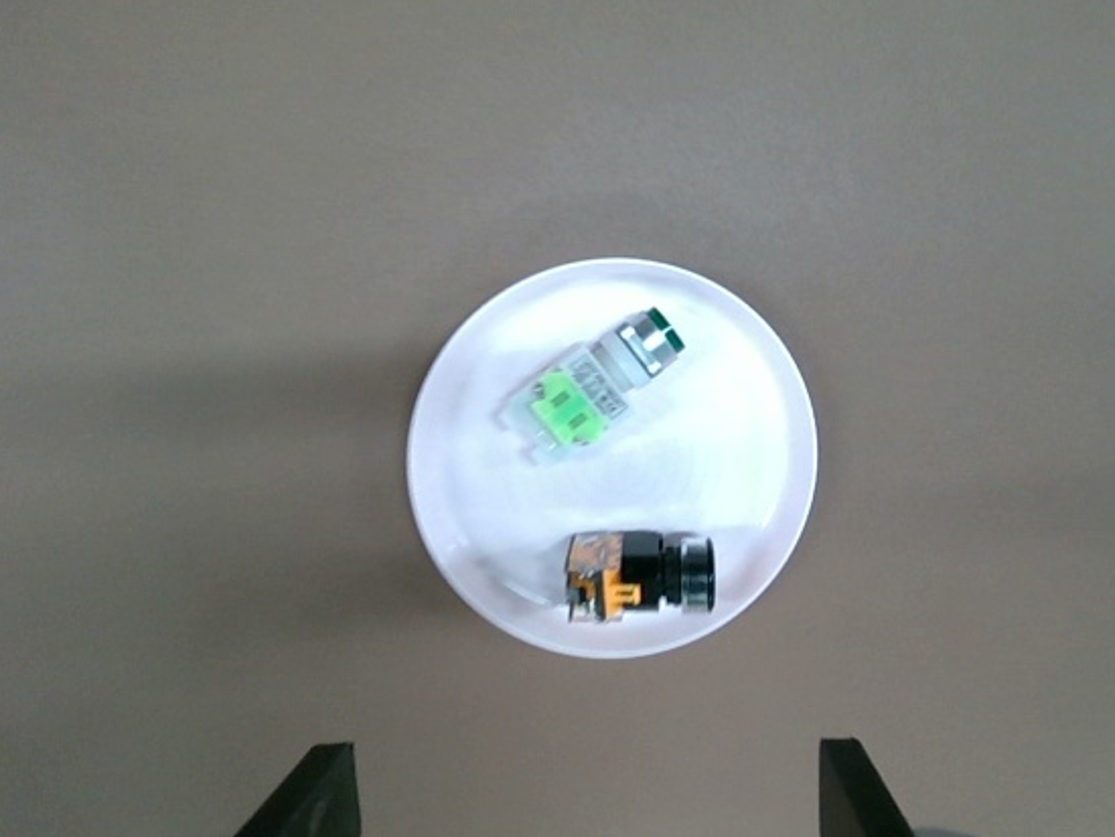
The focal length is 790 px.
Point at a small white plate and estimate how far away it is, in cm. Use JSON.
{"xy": [712, 457], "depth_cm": 37.3}
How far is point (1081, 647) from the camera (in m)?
0.420
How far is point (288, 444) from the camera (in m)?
0.353
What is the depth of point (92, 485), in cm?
34.8
